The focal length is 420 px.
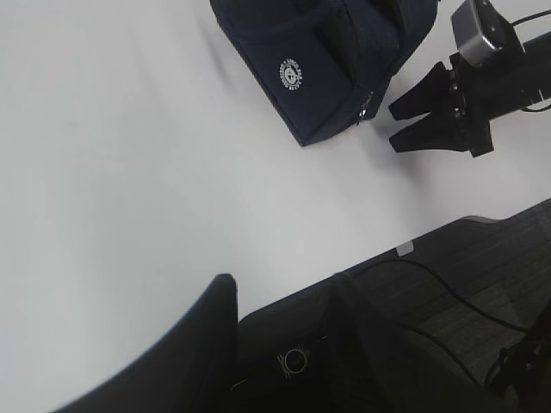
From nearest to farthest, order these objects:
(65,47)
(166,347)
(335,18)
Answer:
(166,347), (335,18), (65,47)

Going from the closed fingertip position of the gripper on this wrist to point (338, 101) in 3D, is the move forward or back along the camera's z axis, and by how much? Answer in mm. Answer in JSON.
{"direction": "forward", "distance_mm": 329}

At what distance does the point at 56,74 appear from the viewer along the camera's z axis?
0.507 metres

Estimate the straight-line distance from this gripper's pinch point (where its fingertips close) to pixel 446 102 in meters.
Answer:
0.348

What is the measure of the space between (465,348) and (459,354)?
1.33 inches

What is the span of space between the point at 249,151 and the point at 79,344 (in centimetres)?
28.1

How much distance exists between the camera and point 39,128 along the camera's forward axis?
18.97 inches

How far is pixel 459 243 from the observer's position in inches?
59.92

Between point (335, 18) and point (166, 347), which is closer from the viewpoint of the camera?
point (166, 347)

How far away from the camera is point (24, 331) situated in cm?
41.6

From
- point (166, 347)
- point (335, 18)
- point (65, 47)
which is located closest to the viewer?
point (166, 347)

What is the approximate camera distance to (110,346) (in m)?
0.430

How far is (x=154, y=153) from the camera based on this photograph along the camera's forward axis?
50.4 centimetres

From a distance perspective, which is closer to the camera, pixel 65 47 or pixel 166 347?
pixel 166 347

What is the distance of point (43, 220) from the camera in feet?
1.483

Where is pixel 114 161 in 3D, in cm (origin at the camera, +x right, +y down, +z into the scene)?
(-18.5, -3.6, 49.0)

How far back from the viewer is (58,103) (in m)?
0.496

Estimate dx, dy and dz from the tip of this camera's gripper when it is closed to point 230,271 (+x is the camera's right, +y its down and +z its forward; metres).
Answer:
(-0.054, 0.054, 0.360)

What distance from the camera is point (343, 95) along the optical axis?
439mm

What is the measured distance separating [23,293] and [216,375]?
42.2 centimetres

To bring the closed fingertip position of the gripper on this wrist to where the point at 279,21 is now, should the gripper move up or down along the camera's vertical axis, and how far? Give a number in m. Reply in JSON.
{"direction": "up", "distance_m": 0.197}

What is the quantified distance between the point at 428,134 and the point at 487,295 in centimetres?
128.5

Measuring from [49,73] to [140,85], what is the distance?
10.3 cm

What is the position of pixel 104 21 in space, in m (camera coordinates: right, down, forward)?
(-0.217, -0.217, 0.543)

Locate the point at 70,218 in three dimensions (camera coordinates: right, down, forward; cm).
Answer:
(-22.1, 2.8, 45.9)

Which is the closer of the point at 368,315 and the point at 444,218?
the point at 368,315

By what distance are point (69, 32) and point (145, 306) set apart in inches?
13.71
